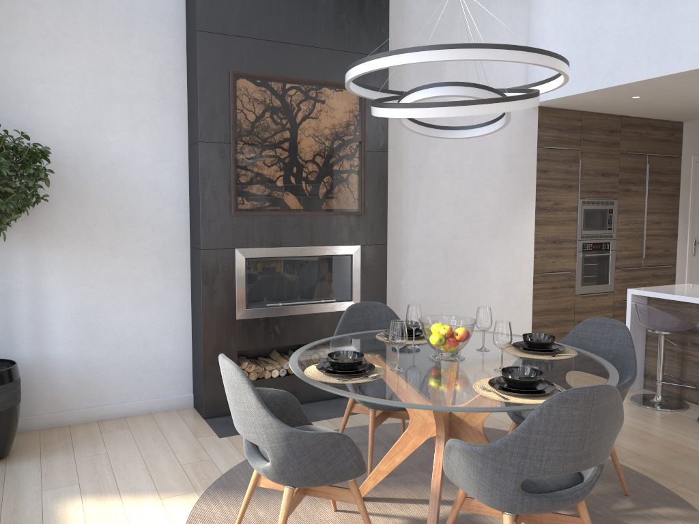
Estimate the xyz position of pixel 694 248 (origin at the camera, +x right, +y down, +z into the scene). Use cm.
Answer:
(411, -17, 721)

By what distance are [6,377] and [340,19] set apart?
3295 millimetres

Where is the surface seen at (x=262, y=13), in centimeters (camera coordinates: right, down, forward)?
(-61, -174, 424)

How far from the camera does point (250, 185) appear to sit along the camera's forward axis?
428 centimetres

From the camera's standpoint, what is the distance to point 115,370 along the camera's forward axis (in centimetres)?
428

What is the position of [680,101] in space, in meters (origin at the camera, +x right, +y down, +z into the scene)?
(3.09, -1.50, 5.64)

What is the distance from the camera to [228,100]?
13.7 ft

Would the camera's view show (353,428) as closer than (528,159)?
Yes

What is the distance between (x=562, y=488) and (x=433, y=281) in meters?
3.33

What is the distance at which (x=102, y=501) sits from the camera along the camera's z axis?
308 centimetres

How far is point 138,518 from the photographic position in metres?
2.90

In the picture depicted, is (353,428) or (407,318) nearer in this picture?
(407,318)

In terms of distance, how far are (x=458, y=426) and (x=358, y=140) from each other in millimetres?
2506

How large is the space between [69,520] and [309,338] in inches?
83.2

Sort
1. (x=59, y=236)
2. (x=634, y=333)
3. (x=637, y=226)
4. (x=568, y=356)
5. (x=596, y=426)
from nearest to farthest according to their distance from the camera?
1. (x=596, y=426)
2. (x=568, y=356)
3. (x=59, y=236)
4. (x=634, y=333)
5. (x=637, y=226)

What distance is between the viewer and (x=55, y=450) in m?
3.72

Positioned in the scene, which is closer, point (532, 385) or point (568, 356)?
point (532, 385)

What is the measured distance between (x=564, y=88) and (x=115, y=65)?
148 inches

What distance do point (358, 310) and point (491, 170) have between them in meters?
2.56

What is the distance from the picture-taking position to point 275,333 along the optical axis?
4478 millimetres

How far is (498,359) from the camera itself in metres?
2.88

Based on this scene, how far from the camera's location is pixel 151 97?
425cm

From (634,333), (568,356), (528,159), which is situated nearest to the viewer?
(568,356)
